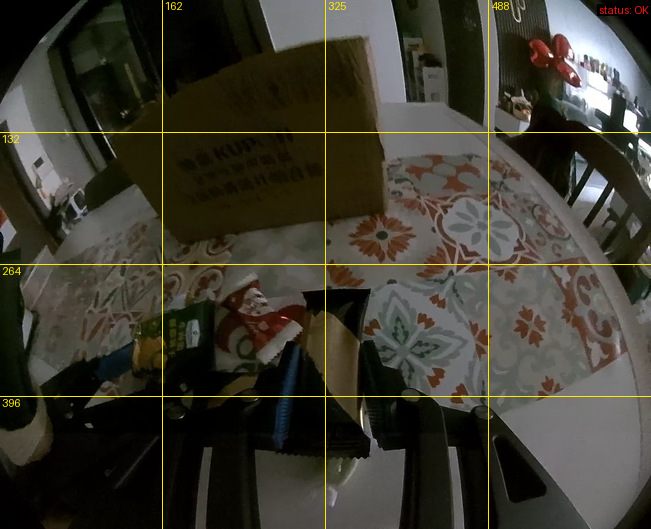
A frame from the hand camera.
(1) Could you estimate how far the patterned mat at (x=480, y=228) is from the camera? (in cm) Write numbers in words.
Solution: Eighteen centimetres
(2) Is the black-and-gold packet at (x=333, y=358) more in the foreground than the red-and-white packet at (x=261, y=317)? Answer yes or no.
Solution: Yes
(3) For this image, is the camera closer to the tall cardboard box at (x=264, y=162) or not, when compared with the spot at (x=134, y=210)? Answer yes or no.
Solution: Yes
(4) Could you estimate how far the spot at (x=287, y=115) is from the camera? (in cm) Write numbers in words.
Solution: Fourteen centimetres
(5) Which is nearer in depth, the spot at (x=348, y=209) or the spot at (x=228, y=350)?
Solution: The spot at (x=228, y=350)
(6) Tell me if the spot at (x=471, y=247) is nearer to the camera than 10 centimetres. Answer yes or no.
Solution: No
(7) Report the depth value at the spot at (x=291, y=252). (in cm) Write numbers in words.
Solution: Twenty centimetres
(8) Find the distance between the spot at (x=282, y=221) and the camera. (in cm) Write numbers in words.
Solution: Twenty-two centimetres
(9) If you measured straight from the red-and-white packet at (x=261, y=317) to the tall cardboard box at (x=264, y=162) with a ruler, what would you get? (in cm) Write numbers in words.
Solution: Eleven centimetres
